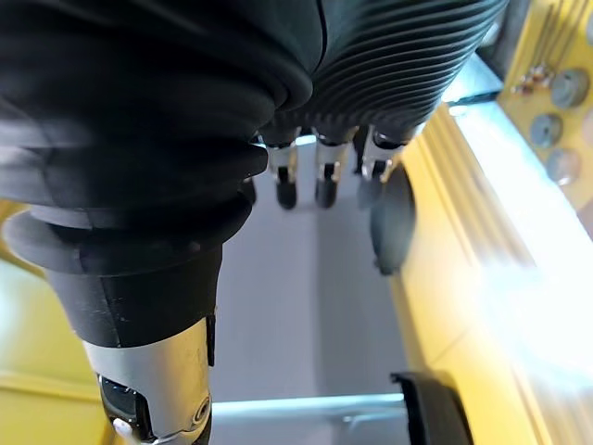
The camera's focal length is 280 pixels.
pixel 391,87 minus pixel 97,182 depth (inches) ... 1.5
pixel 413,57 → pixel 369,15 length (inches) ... 0.8
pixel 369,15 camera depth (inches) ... 2.4
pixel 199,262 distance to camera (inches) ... 2.7
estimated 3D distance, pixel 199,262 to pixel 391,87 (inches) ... 2.9
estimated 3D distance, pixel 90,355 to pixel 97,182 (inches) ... 2.1
